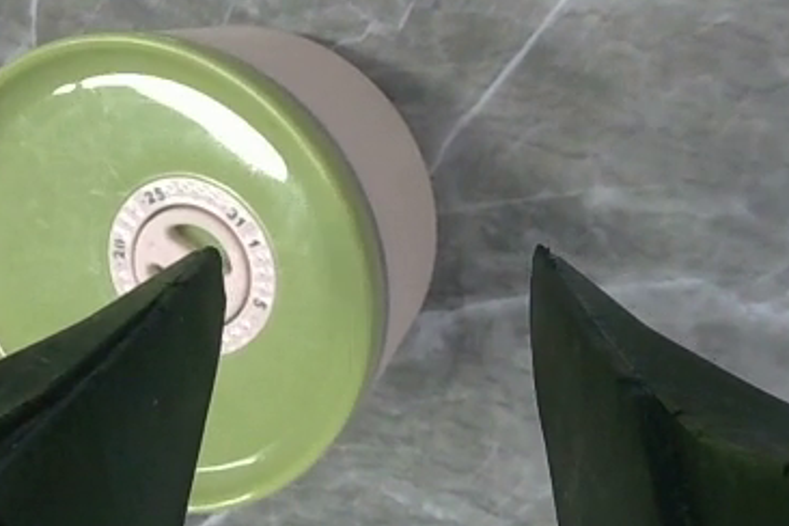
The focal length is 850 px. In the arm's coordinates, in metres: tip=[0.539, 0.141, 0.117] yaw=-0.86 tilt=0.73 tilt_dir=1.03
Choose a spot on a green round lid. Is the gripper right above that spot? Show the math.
Green round lid: pixel (100, 136)
Spot straight below the gripper: (477, 169)
Offset right in the picture ≈ -0.070 m
Offset up in the picture ≈ 0.017 m
Picture right, in the arm's axes = (cos(yaw), sin(yaw)) = (cos(-0.86), sin(-0.86)) = (0.652, -0.758)
Picture up, in the arm's axes = (-sin(yaw), cos(yaw)) = (0.758, 0.652)
Move = offset right · picture right + offset up · picture up = -0.070 · (0.652, -0.758) + 0.017 · (0.758, 0.652) = (-0.033, 0.064) m
New position = tip + move = (0.539, 0.141) + (-0.033, 0.064) = (0.506, 0.205) m
Length of the move = √((-0.033)² + 0.064²) = 0.072 m
Lined up (within 0.02 m)? 0.072 ≥ 0.02, so no
